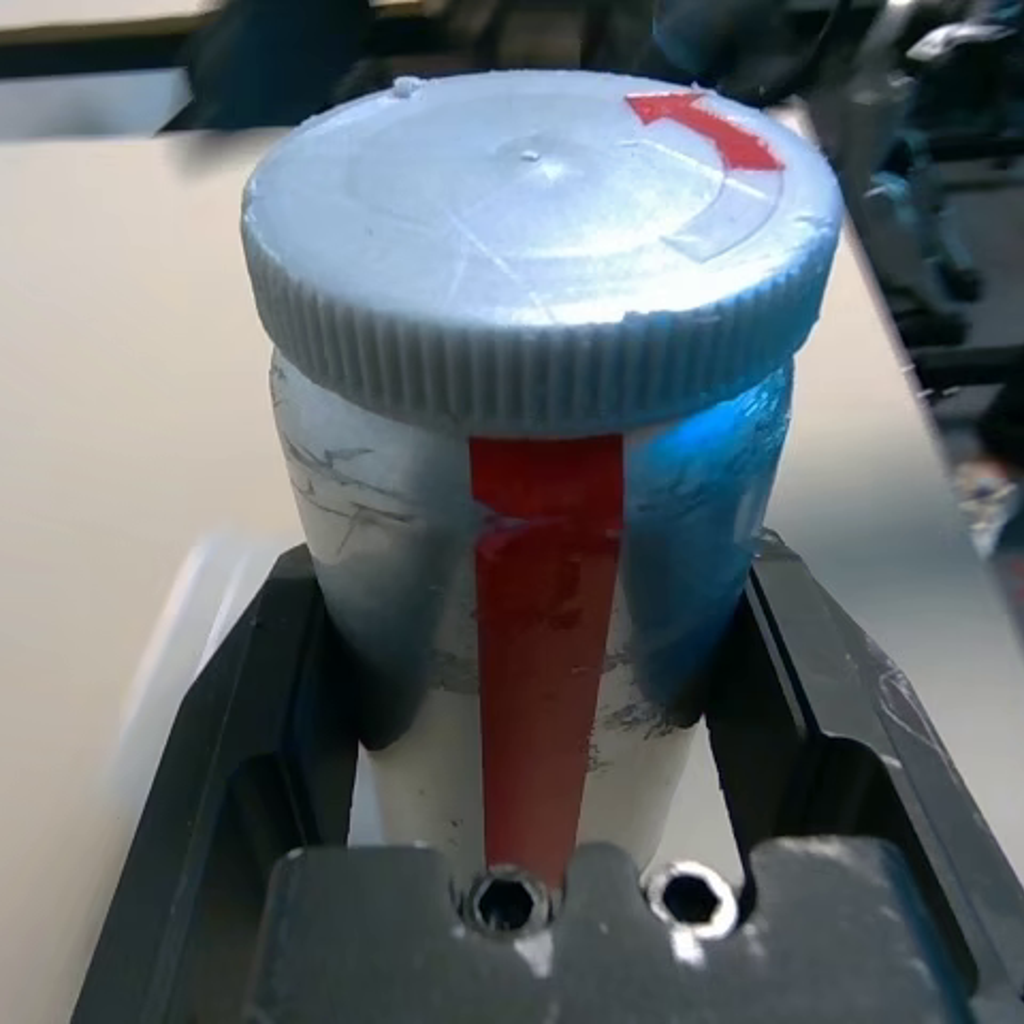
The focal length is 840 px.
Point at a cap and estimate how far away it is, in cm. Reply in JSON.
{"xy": [506, 254], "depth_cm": 6.6}
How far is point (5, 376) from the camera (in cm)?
40.2
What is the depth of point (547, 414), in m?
0.064
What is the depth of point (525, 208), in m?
0.071
